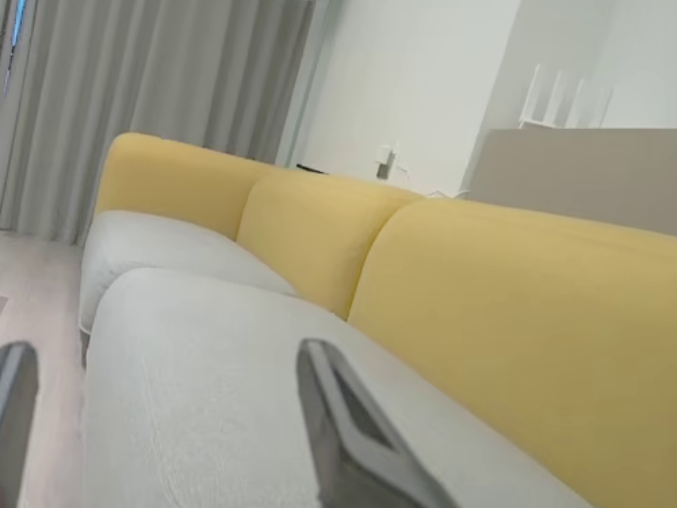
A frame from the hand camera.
distance camera the yellow backrest at pixel <664, 377>
I need it in m. Round it.
=> 0.9 m
distance camera the surface at <255, 23>
I need it in m. Round it.
=> 3.7 m
distance camera the surface at <336, 134>
I need it in m. Round it.
=> 3.0 m
distance camera the surface at <668, 187>
I need it in m. Round it.
=> 1.4 m
distance camera the surface at <141, 52>
I need it in m. Round it.
=> 3.4 m
distance camera the surface at <517, 148>
I need it in m. Round it.
=> 1.9 m
Depth of the surface at <462, 465> from the viewer? I need it in m. Round it.
=> 0.8 m
